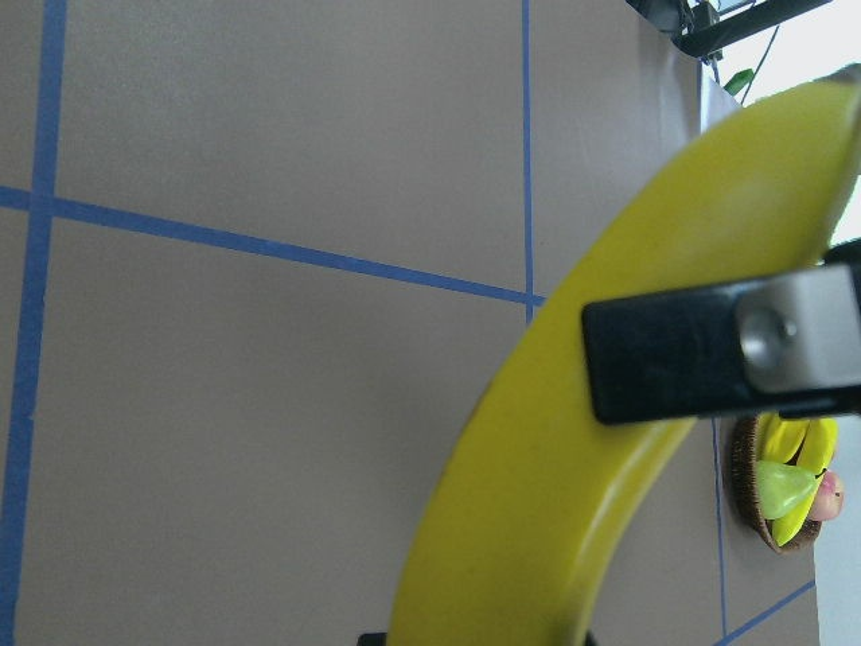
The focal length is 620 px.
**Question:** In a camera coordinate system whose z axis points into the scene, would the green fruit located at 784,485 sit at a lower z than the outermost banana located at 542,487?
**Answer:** no

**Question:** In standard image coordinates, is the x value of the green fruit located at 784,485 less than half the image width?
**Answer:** no

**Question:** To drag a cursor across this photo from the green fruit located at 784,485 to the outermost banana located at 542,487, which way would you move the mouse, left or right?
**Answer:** left

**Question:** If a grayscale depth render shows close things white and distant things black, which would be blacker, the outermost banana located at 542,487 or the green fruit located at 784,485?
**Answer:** the green fruit

